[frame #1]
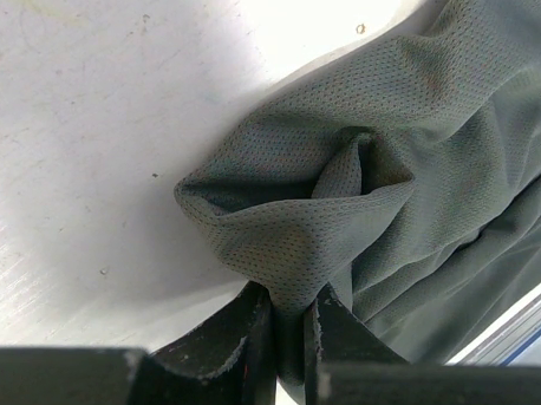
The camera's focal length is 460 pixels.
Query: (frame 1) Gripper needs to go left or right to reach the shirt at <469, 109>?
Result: right
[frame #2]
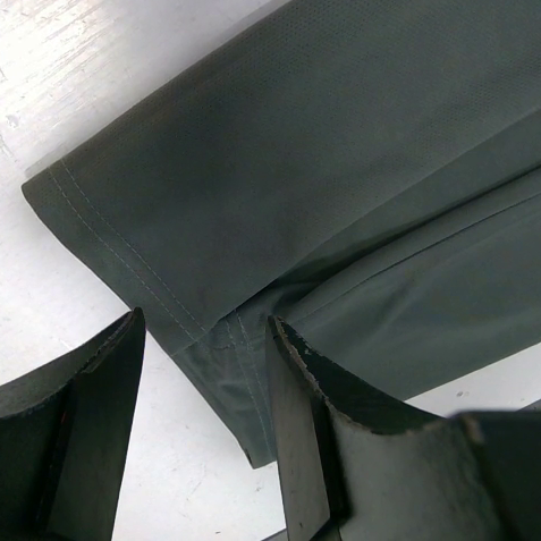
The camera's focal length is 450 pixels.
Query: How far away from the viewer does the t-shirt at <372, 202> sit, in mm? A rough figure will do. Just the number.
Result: 198
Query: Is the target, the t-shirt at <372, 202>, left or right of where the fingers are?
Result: right
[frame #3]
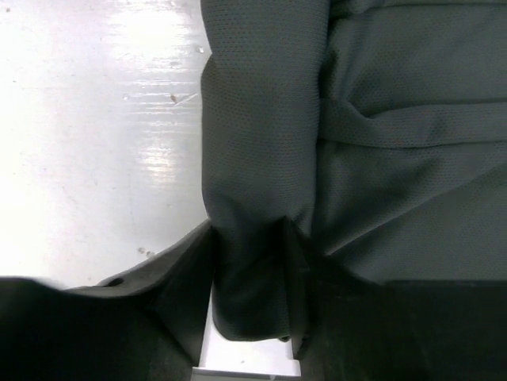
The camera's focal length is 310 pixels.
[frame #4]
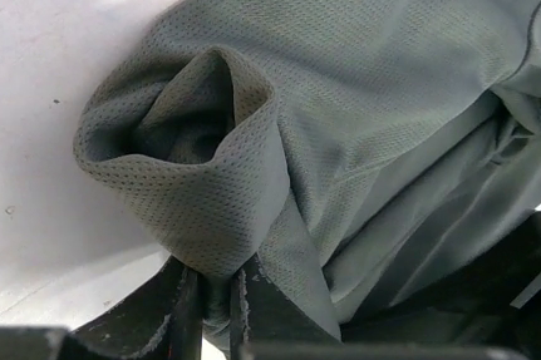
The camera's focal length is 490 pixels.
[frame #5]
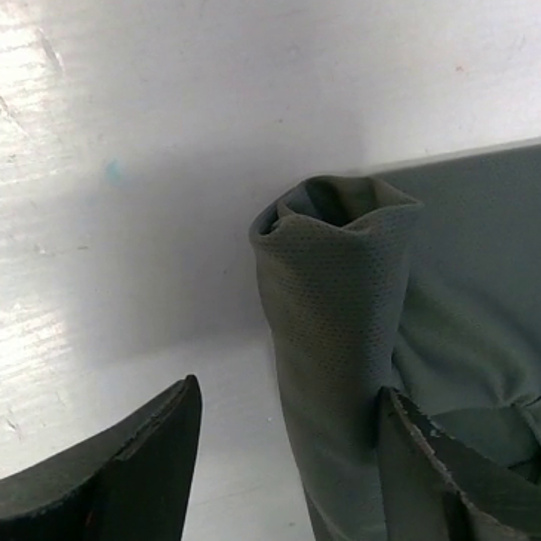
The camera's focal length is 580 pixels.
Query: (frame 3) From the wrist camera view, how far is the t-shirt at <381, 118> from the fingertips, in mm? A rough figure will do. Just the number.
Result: 76
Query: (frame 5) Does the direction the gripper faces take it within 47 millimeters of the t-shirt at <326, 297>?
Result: Yes.
